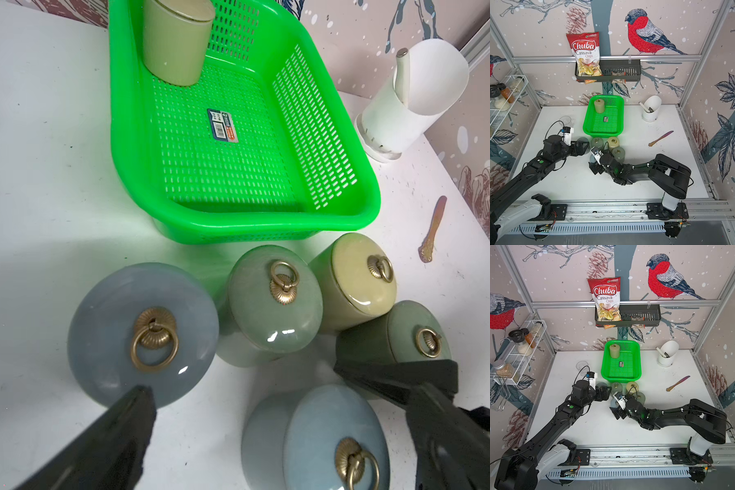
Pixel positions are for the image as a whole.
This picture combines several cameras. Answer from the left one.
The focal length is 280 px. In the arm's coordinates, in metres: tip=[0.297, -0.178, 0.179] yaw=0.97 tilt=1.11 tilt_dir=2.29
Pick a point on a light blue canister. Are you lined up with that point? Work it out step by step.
Light blue canister: pixel (337, 433)
Where the gripper would land if it went straight down: (188, 417)
Error right in the image ≈ 0.076 m
Error up in the image ≈ -0.010 m
Image right, in the arm's axes = (cos(yaw), sin(yaw)) = (cos(0.97), sin(0.97)) = (0.565, 0.825)
Image up, in the arm's axes = (-sin(yaw), cos(yaw)) = (-0.825, 0.565)
Move = error right · image right + error up · image up = 0.076 · (0.565, 0.825) + (-0.010) · (-0.825, 0.565) = (0.051, 0.057) m
New position = tip + move = (0.297, -0.178) + (0.051, 0.057) = (0.348, -0.121) m
Distance to move = √(0.051² + 0.057²) = 0.076 m
Lined up (within 0.02 m)? 0.076 ≥ 0.02, so no
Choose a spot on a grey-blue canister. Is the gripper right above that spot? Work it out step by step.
Grey-blue canister: pixel (142, 326)
Where the gripper would land if it went straight down: (188, 417)
Error right in the image ≈ -0.049 m
Error up in the image ≈ 0.034 m
Image right, in the arm's axes = (cos(yaw), sin(yaw)) = (cos(0.97), sin(0.97)) = (0.565, 0.825)
Image up, in the arm's axes = (-sin(yaw), cos(yaw)) = (-0.825, 0.565)
Move = error right · image right + error up · image up = -0.049 · (0.565, 0.825) + 0.034 · (-0.825, 0.565) = (-0.056, -0.021) m
New position = tip + move = (0.297, -0.178) + (-0.056, -0.021) = (0.241, -0.199) m
Distance to move = √((-0.056)² + (-0.021)²) = 0.060 m
Lined up (within 0.02 m)? 0.060 ≥ 0.02, so no
